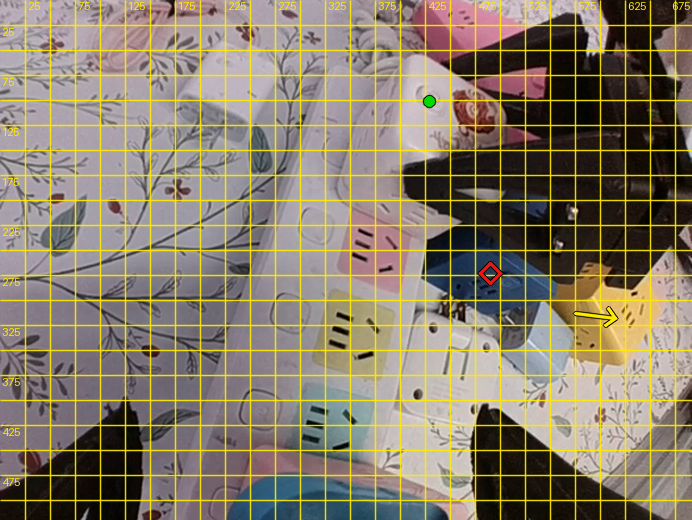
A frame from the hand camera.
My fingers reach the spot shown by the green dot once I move 47 millimeters right, 69 millimeters up and 94 millimeters forward.
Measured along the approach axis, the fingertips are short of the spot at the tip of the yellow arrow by 93 millimeters.
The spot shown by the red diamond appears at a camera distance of 192 millimeters.
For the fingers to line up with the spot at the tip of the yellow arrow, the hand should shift 191 millimeters right.
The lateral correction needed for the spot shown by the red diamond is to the right.
